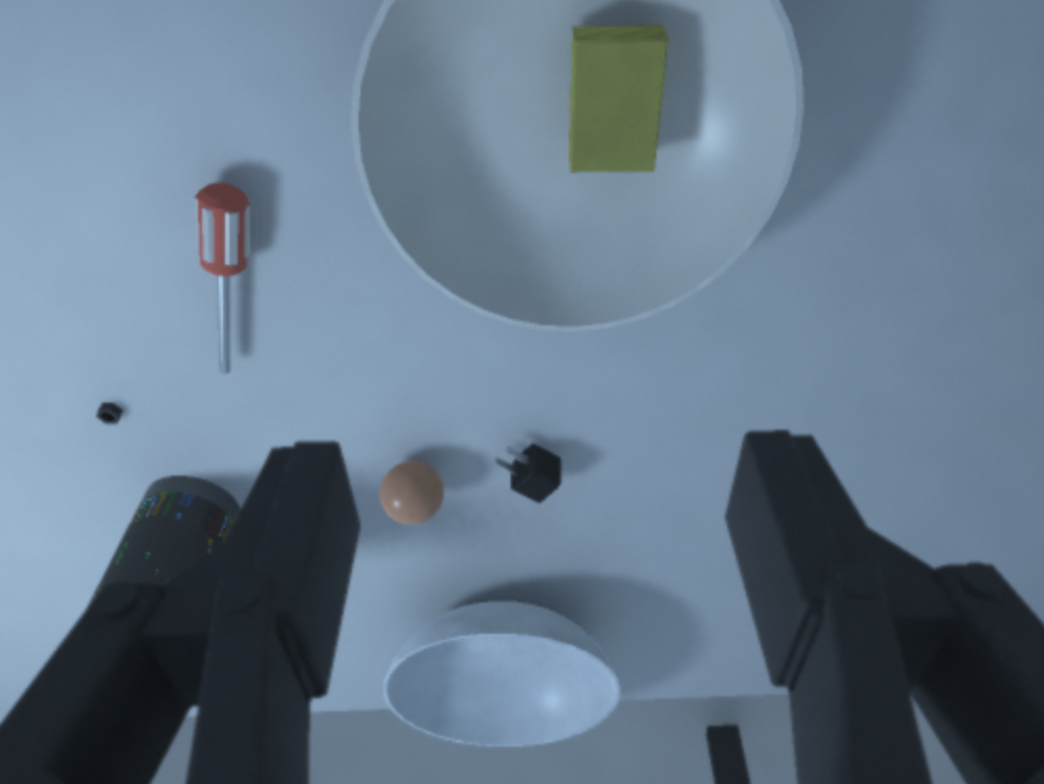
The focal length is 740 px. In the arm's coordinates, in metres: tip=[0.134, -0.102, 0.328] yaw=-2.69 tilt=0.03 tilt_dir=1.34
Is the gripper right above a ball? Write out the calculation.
Ball: at (411, 493)
Spot straight below the gripper: (534, 16)
Offset right in the picture ≈ -0.084 m
Offset up in the picture ≈ -0.271 m
Picture right, in the arm's axes = (cos(yaw), sin(yaw)) = (cos(-2.69), sin(-2.69)) = (-0.900, -0.436)
Picture up, in the arm's axes = (-sin(yaw), cos(yaw)) = (0.436, -0.900)
Move = offset right × picture right + offset up × picture up = -0.084 × (-0.900, -0.436) + (-0.271) × (0.436, -0.900) = (-0.043, 0.281) m
Target = tip + move = (0.134, -0.102) + (-0.043, 0.281) = (0.091, 0.179) m
Distance to move = √((-0.043)² + 0.281²) = 0.284 m
Lined up (within 0.02 m)? 0.284 ≥ 0.02, so no
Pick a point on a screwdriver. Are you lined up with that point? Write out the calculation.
Screwdriver: at (224, 249)
Spot straight below the gripper: (534, 16)
Offset right in the picture ≈ -0.158 m
Offset up in the picture ≈ -0.098 m
Picture right, in the arm's axes = (cos(yaw), sin(yaw)) = (cos(-2.69), sin(-2.69)) = (-0.900, -0.436)
Picture up, in the arm's axes = (-sin(yaw), cos(yaw)) = (0.436, -0.900)
Move = offset right × picture right + offset up × picture up = -0.158 × (-0.900, -0.436) + (-0.098) × (0.436, -0.900) = (0.099, 0.157) m
Target = tip + move = (0.134, -0.102) + (0.099, 0.157) = (0.233, 0.055) m
Distance to move = √(0.099² + 0.157²) = 0.186 m
Lined up (within 0.02 m)? 0.186 ≥ 0.02, so no
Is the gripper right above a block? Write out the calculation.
Block: at (615, 96)
Spot straight below the gripper: (534, 16)
Offset right in the picture ≈ 0.034 m
Offset up in the picture ≈ -0.026 m
Picture right, in the arm's axes = (cos(yaw), sin(yaw)) = (cos(-2.69), sin(-2.69)) = (-0.900, -0.436)
Picture up, in the arm's axes = (-sin(yaw), cos(yaw)) = (0.436, -0.900)
Move = offset right × picture right + offset up × picture up = 0.034 × (-0.900, -0.436) + (-0.026) × (0.436, -0.900) = (-0.042, 0.009) m
Target = tip + move = (0.134, -0.102) + (-0.042, 0.009) = (0.092, -0.093) m
Distance to move = √((-0.042)² + 0.009²) = 0.043 m
Lined up (within 0.02 m)? 0.043 ≥ 0.02, so no
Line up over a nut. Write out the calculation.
Nut: at (109, 413)
Spot straight below the gripper: (534, 16)
Offset right in the picture ≈ -0.278 m
Offset up in the picture ≈ -0.230 m
Picture right, in the arm's axes = (cos(yaw), sin(yaw)) = (cos(-2.69), sin(-2.69)) = (-0.900, -0.436)
Picture up, in the arm's axes = (-sin(yaw), cos(yaw)) = (0.436, -0.900)
Move = offset right × picture right + offset up × picture up = -0.278 × (-0.900, -0.436) + (-0.230) × (0.436, -0.900) = (0.150, 0.328) m
Target = tip + move = (0.134, -0.102) + (0.150, 0.328) = (0.284, 0.226) m
Distance to move = √(0.150² + 0.328²) = 0.361 m
Lined up before the move (within 0.02 m)? 0.361 ≥ 0.02, so no
